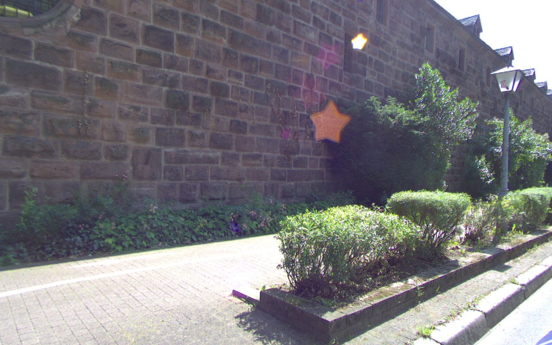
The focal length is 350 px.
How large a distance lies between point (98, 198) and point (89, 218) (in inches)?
36.7

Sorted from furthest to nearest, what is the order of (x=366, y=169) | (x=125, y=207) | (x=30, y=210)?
(x=366, y=169) → (x=125, y=207) → (x=30, y=210)

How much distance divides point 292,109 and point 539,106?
102 feet

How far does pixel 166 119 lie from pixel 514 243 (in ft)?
22.6

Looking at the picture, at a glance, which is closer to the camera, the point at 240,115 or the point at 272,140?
the point at 240,115

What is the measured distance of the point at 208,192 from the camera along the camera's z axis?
8.26m

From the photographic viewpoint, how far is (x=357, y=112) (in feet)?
36.7

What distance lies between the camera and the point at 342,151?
11130 millimetres

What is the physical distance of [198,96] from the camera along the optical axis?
802 cm

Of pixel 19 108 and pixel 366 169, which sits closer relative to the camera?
pixel 19 108

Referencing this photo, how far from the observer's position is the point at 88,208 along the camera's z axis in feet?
18.7

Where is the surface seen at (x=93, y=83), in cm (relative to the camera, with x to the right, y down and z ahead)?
(-343, -161, 648)

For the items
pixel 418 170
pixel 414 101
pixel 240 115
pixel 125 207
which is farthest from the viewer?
pixel 414 101

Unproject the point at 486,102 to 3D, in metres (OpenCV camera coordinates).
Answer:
(12.74, -4.05, 22.00)

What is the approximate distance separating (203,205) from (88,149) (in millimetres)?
2702

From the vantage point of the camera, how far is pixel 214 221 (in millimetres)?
6846

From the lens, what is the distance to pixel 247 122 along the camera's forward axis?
29.8ft

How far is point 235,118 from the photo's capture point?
8858 millimetres

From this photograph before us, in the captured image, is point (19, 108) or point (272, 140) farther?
point (272, 140)

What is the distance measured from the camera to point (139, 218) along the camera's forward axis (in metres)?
6.02

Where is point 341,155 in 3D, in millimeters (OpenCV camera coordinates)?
(2100, -536, 11435)

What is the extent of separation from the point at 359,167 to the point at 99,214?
758 cm

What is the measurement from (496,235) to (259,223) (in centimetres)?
451
